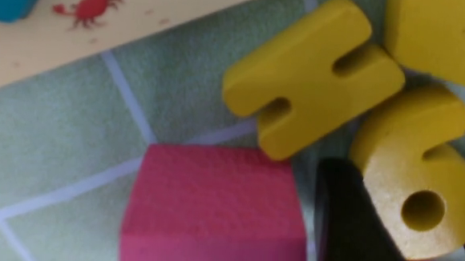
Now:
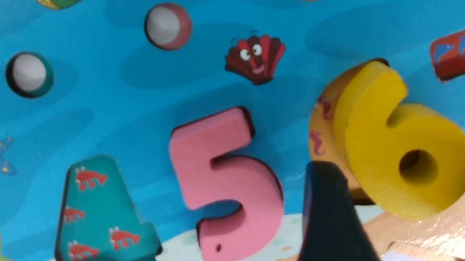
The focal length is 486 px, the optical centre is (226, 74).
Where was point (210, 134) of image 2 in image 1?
out of view
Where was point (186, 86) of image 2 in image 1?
out of view
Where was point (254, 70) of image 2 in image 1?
out of view
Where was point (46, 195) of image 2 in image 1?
out of view
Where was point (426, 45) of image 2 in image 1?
out of view
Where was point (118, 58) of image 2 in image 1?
out of view
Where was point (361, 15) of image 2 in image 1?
out of view
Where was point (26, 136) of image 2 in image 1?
out of view
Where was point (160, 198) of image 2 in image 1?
out of view
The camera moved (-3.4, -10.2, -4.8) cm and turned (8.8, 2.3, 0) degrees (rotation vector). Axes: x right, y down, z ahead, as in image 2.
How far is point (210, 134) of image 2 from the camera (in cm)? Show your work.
In image 1: out of view, so can't triangulate
Estimated depth ≈ 12.2 cm
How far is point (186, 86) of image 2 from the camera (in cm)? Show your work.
In image 1: out of view, so can't triangulate
Estimated depth ≈ 12.7 cm
